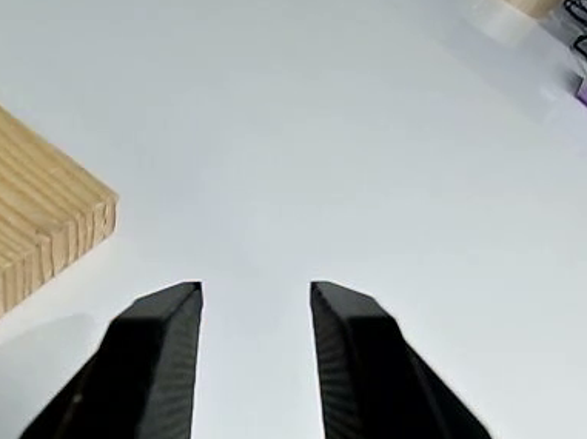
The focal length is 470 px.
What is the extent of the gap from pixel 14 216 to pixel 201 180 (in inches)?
3.10

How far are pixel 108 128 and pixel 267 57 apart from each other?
0.125 m

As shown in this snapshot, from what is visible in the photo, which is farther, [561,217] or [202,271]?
[561,217]

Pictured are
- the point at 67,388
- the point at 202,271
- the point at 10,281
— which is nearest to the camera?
the point at 67,388

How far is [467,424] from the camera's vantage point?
62 millimetres

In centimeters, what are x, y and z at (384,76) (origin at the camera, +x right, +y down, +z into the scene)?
(6.2, -9.7, 33.8)

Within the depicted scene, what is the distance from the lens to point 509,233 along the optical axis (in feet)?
0.903

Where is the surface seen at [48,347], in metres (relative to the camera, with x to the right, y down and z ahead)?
(-0.068, 0.035, 0.124)

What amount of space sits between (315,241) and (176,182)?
0.063 meters

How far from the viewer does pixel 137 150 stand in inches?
7.47

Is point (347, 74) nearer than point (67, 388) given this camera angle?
No

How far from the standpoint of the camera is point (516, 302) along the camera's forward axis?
236 millimetres

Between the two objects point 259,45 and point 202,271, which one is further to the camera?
point 259,45

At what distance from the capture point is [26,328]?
0.125 meters

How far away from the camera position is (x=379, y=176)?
25.6 centimetres

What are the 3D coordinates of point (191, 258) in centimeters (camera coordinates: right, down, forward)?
(-3.7, 1.4, 16.5)

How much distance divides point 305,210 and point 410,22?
0.289m

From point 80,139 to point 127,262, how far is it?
59mm

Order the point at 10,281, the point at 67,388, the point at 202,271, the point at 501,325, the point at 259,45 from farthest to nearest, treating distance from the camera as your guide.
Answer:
the point at 259,45 → the point at 501,325 → the point at 202,271 → the point at 10,281 → the point at 67,388

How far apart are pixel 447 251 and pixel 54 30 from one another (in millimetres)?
212

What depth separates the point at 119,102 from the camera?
0.668 ft

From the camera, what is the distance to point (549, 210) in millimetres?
316

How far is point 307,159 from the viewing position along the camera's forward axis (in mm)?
238
